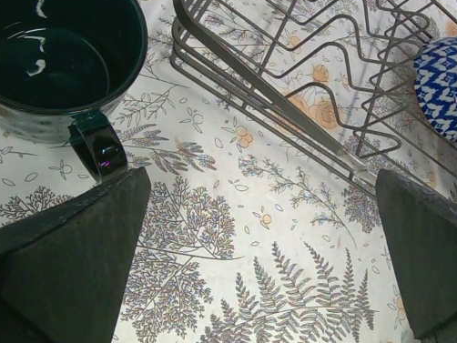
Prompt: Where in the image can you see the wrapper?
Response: I can't answer that: there isn't a wrapper in the photo.

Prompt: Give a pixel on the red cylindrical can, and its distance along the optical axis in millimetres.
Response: This image doesn't seem to have a red cylindrical can in it.

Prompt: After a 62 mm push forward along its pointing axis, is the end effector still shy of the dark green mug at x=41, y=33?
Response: yes

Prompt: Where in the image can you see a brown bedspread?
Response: I'd need a view that shows the brown bedspread, and this one doesn't.

